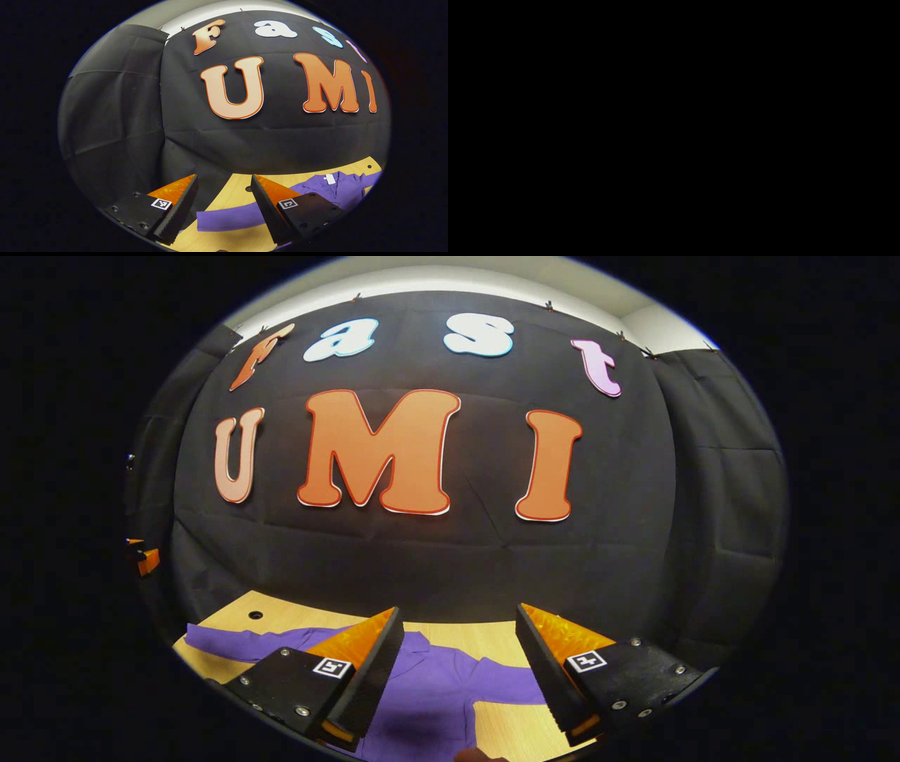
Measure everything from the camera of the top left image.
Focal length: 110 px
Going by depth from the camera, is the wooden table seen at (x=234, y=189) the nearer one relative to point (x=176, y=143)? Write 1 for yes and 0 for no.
1
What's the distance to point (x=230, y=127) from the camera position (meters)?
About 0.580 m.
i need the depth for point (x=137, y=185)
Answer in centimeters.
About 45.5 cm.
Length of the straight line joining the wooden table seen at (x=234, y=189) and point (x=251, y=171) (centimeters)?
About 17.8 cm.
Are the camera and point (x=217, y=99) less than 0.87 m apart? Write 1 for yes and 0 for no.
1
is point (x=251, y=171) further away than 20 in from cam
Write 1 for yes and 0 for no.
1
